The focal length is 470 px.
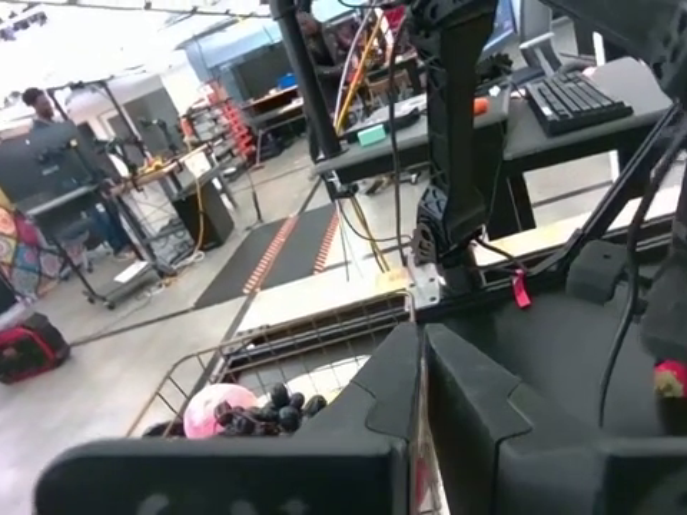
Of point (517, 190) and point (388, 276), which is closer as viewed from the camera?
point (388, 276)

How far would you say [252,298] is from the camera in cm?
309.8

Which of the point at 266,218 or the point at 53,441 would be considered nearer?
the point at 53,441

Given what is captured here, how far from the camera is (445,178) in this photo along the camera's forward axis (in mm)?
513

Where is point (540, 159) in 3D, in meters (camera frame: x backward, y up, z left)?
(-0.890, 0.195, -0.390)

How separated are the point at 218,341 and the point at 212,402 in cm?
239.0

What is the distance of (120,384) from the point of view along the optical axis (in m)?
2.760

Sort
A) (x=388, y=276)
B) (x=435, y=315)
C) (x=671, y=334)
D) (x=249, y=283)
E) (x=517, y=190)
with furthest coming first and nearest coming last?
(x=249, y=283), (x=517, y=190), (x=388, y=276), (x=435, y=315), (x=671, y=334)

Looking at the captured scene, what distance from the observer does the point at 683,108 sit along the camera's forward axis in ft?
0.853

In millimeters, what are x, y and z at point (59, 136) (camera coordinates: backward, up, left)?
(-3651, 913, 2137)

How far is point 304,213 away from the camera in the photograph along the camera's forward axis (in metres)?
4.231

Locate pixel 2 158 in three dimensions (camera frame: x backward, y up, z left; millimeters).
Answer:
(-3539, 722, 2470)

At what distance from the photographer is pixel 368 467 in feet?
0.113

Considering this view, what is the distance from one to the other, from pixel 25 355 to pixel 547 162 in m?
3.580

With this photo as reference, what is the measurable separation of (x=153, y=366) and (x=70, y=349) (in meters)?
1.137

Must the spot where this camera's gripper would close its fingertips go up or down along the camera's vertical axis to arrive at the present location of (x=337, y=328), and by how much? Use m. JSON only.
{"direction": "down", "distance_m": 0.085}

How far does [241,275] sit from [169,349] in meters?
0.797

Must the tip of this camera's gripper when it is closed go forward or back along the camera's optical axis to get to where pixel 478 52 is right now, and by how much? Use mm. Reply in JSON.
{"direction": "forward", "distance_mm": 326}

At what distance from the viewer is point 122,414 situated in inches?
96.96

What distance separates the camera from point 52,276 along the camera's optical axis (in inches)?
188.66

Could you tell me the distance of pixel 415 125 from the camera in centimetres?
104.0

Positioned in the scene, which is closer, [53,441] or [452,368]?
[452,368]

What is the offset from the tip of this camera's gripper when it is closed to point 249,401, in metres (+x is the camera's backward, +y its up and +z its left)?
(-0.377, -0.129, 0.115)

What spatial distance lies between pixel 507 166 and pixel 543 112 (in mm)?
161

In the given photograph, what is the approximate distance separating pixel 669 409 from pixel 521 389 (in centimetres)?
40.2

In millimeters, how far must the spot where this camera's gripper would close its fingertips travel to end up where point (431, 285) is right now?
565

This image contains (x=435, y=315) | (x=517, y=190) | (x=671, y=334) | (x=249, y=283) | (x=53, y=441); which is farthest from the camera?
(x=249, y=283)
